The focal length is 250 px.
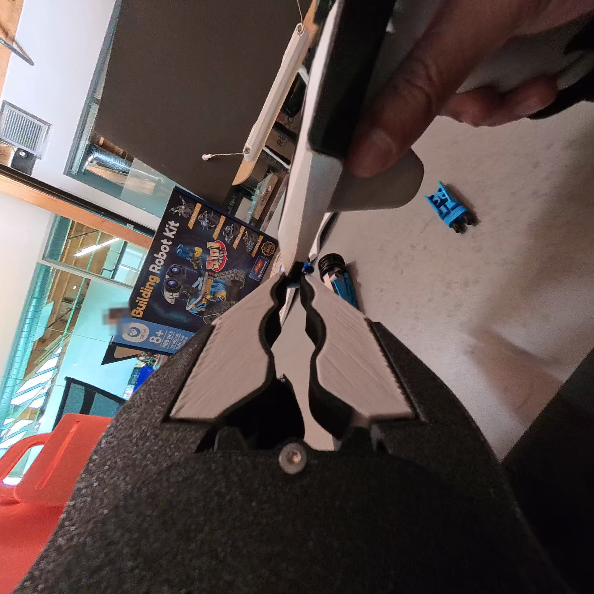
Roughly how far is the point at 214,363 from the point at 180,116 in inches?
21.73

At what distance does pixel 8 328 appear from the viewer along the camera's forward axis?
3.211 m

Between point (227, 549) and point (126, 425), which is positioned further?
point (126, 425)

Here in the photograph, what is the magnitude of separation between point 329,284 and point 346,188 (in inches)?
6.19

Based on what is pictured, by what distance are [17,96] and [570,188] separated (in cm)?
446.6

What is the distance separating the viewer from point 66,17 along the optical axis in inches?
100.61

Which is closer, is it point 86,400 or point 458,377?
point 458,377

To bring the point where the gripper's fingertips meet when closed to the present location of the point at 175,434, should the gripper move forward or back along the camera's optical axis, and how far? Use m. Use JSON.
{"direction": "back", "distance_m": 0.093}

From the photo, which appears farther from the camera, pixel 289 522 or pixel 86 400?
pixel 86 400

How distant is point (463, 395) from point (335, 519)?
132 millimetres

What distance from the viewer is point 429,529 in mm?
42

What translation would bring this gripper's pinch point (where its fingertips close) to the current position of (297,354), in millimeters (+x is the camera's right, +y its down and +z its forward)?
(1, 86, 160)

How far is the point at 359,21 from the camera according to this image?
6.7 cm

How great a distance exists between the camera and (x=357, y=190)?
109 mm

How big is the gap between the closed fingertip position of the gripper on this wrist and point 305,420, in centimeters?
17.0

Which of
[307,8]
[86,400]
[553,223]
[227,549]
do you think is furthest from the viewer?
[86,400]

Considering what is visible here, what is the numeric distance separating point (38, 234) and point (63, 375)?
2.217 m

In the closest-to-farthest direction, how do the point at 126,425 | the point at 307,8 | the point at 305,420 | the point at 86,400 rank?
the point at 126,425 → the point at 305,420 → the point at 307,8 → the point at 86,400

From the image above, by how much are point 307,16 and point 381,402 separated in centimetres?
57.0

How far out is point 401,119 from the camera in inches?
3.40

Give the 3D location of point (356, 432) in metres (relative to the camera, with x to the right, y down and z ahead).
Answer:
(0.014, 0.032, 0.059)

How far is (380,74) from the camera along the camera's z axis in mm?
85

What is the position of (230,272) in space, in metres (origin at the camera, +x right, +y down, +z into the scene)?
(-0.141, -0.053, 0.526)

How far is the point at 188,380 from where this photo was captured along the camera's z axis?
0.072 metres

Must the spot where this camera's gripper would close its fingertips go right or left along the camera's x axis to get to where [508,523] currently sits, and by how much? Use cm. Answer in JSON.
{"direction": "right", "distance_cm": 3.9}

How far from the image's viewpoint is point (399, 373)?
75 mm

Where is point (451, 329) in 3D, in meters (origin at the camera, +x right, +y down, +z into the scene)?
(0.099, 0.021, 0.160)
